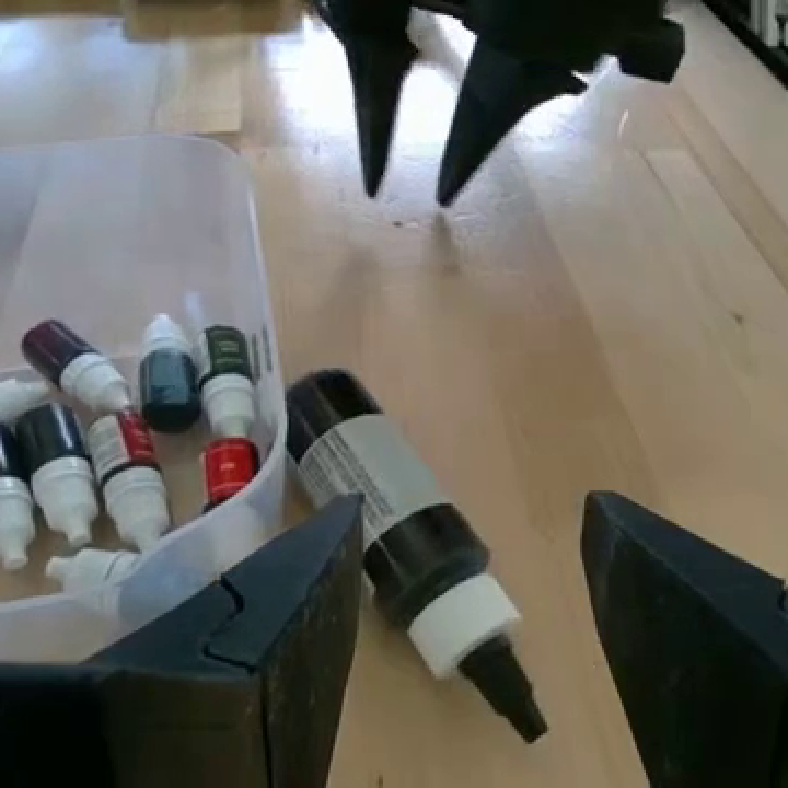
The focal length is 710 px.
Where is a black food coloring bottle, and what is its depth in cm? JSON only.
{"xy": [438, 598], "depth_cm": 18.2}
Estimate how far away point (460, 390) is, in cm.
26.5
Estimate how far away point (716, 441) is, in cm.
25.5
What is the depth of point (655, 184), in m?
0.359
